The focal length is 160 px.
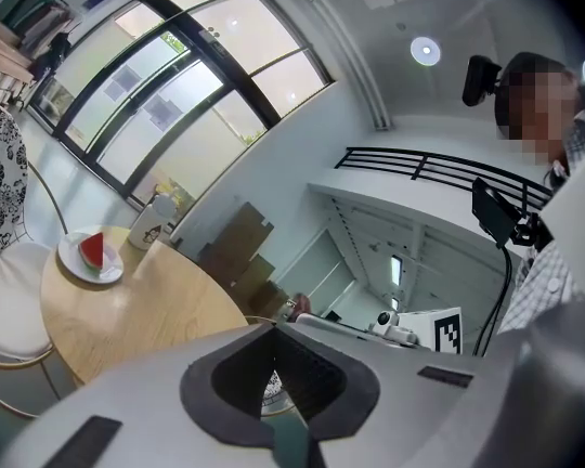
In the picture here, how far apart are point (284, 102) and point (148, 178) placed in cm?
254.5

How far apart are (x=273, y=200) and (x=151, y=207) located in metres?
2.413

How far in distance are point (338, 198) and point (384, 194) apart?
44.94 inches

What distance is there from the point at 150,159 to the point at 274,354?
2831 millimetres

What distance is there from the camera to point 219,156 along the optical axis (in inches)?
90.38

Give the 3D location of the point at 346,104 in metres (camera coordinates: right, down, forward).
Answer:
(1.132, -2.617, 2.830)

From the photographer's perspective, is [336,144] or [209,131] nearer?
[209,131]

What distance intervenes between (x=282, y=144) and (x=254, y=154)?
20.00 inches

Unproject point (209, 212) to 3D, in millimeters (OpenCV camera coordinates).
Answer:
(-1231, -330, 2260)

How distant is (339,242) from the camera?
390.2 centimetres

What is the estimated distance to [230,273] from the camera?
2.491 meters

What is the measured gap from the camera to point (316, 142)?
2.789 m

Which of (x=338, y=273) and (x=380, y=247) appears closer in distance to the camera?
(x=380, y=247)

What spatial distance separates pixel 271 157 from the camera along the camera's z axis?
247.9 cm

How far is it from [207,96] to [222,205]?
170.7cm

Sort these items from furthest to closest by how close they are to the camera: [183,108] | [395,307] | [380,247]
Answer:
[395,307], [380,247], [183,108]

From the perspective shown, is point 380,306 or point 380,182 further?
point 380,306

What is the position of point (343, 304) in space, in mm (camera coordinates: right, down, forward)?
(1601, 2140, 4682)

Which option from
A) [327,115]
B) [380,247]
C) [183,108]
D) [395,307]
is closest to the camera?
[183,108]

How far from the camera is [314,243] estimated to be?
3525 mm

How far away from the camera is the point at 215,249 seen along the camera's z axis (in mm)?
2236

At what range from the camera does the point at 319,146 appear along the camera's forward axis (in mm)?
2839

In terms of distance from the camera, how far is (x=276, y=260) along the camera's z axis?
10.367 ft
